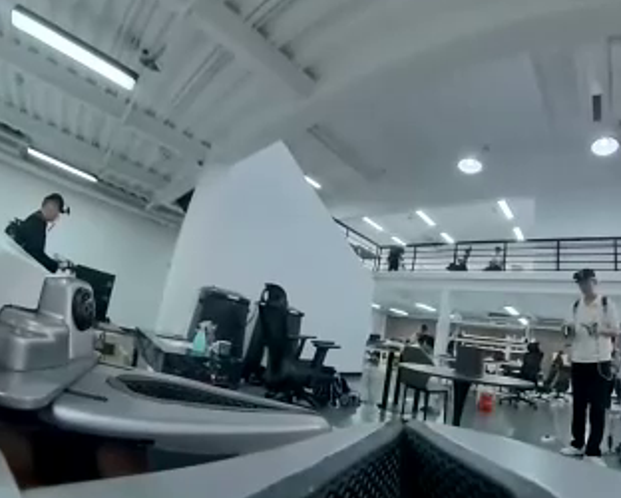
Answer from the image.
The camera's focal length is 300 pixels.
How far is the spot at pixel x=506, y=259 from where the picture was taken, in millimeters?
5625mm.

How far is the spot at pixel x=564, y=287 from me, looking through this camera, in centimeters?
430.4cm.

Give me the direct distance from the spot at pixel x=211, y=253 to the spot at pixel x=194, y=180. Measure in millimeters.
1367mm.

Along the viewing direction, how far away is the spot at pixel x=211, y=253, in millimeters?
3497mm.

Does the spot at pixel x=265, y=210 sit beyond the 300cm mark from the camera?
Yes.

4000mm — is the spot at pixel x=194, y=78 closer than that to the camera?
Yes.

